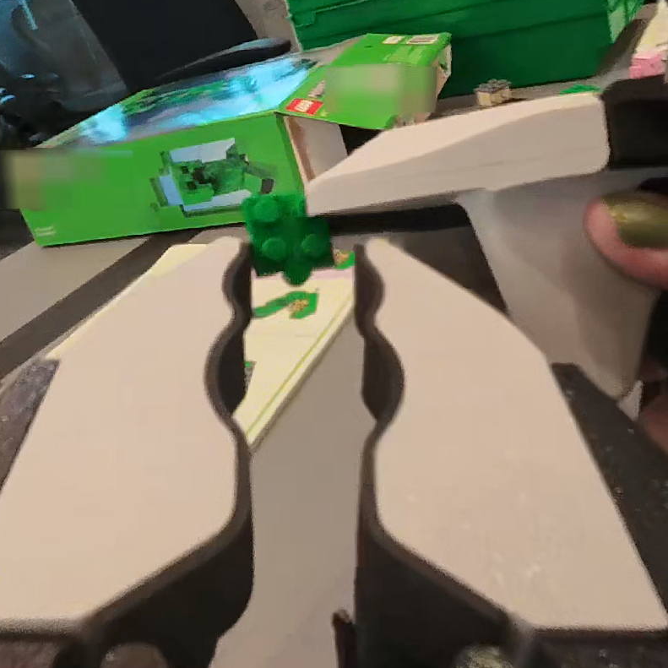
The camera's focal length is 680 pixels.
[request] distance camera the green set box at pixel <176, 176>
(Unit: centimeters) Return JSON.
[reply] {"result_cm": 48.3}
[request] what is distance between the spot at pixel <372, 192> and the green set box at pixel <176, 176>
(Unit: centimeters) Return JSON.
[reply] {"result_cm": 38.7}
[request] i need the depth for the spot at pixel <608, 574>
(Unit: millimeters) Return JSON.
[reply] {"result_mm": 71}
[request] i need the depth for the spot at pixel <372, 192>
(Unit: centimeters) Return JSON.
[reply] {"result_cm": 12.7}
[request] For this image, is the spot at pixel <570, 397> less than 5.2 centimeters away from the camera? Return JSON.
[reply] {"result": false}
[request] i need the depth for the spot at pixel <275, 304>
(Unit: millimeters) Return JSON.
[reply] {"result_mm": 372}
